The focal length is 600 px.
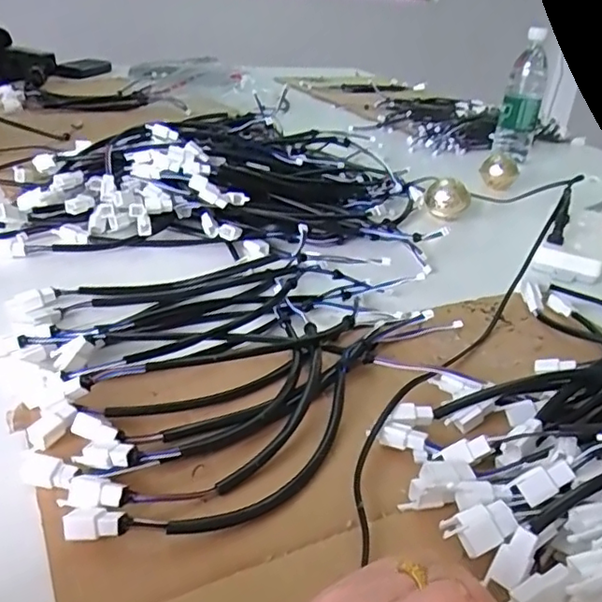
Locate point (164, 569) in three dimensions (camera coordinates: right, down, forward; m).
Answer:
(-0.072, 0.141, 0.314)

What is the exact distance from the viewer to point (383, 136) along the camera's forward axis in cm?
125.5

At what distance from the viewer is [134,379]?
44.3cm

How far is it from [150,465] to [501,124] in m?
0.98

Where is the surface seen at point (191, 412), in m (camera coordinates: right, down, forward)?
(-0.076, 0.077, 0.412)

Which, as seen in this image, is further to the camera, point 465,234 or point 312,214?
point 465,234

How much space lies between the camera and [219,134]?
2.660 feet

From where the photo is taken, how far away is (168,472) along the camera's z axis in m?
0.37

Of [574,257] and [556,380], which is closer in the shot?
[556,380]

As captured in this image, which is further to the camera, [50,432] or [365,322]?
[365,322]

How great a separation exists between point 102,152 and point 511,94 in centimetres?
74.5

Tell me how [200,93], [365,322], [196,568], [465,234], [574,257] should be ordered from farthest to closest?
[200,93]
[465,234]
[574,257]
[365,322]
[196,568]

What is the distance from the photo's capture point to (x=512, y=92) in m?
1.08

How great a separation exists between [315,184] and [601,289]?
0.37 meters

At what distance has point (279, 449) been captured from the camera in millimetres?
390

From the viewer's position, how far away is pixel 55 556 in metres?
0.32

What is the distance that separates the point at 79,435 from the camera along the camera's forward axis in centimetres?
38.3

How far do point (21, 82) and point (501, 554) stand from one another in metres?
1.46

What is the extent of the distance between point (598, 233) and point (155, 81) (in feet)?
3.61

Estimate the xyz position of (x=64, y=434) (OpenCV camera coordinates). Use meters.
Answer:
(-0.153, 0.086, 0.387)

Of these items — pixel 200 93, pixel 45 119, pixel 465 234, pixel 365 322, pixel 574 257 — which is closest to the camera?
pixel 365 322

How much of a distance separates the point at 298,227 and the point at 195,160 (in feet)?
0.53

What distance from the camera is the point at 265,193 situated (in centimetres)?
76.7
